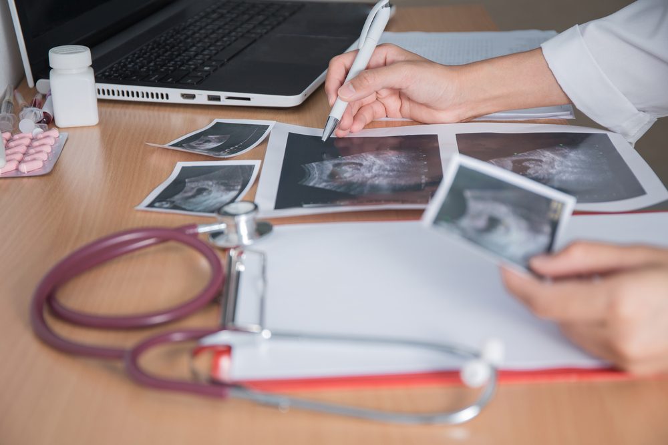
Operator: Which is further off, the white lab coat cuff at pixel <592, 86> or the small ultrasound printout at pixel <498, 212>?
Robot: white lab coat cuff
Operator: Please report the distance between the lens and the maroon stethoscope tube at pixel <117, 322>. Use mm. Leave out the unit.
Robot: 682
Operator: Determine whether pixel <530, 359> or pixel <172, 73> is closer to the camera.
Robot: pixel <530, 359>
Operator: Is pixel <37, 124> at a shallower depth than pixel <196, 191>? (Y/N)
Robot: N
